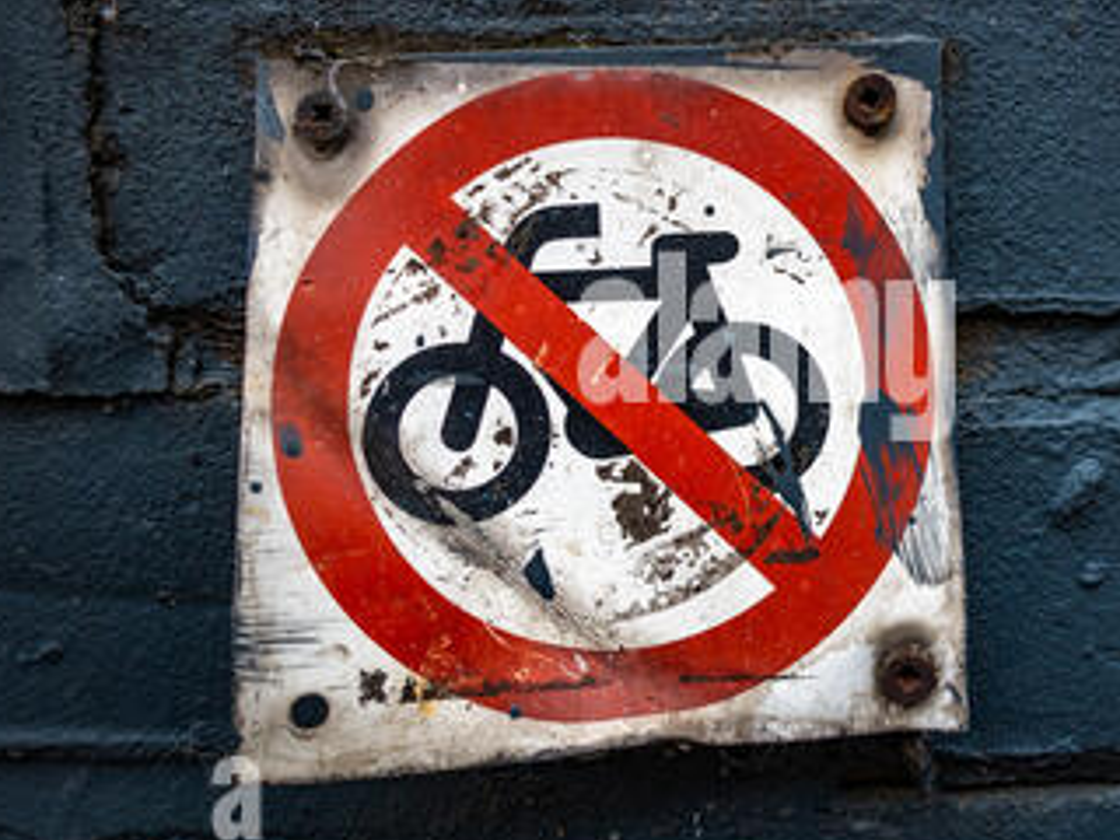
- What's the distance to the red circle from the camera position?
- around 0.224 metres
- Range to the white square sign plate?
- around 0.223 metres
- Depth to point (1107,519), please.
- around 0.241 metres
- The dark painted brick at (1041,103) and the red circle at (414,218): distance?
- around 0.106 metres
